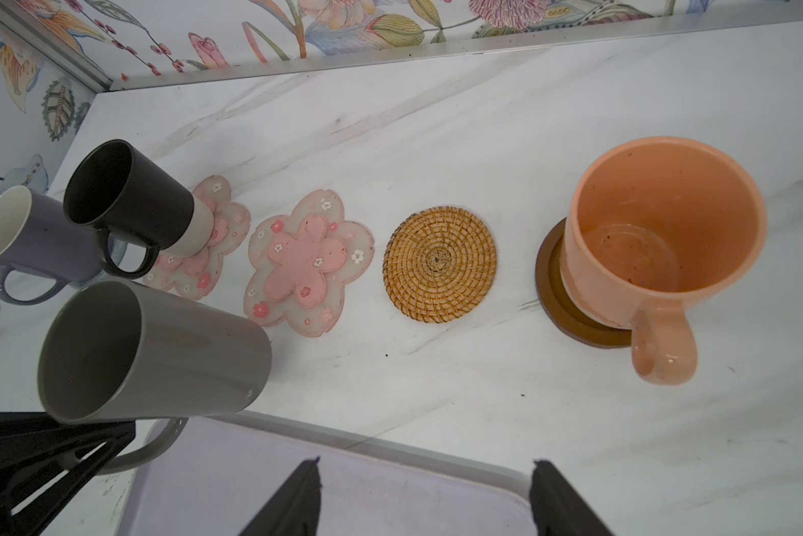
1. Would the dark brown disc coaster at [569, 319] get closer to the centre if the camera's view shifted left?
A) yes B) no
B) no
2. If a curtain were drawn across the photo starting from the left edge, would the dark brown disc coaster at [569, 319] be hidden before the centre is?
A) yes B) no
B) no
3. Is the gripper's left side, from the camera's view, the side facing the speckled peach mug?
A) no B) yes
A) no
